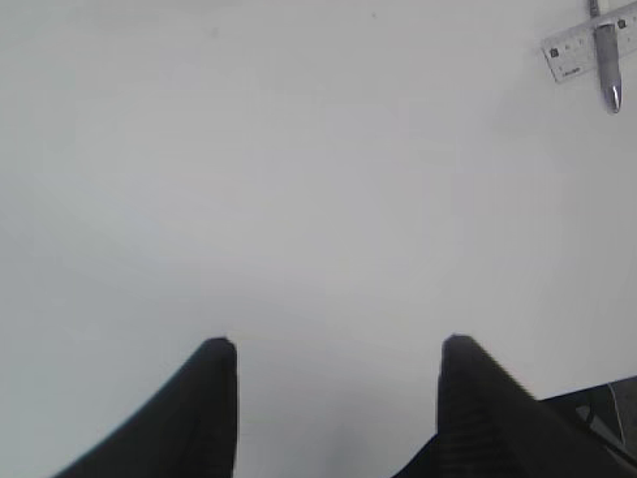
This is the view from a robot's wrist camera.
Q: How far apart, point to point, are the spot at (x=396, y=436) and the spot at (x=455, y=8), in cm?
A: 26.9 centimeters.
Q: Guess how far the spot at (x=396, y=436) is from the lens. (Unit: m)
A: 0.391 meters.
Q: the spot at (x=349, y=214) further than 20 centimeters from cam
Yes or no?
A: Yes.
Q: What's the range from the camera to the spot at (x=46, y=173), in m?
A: 0.374 meters.
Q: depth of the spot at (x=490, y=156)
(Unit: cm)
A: 40.2 centimeters.
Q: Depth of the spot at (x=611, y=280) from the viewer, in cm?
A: 40.8 centimeters.
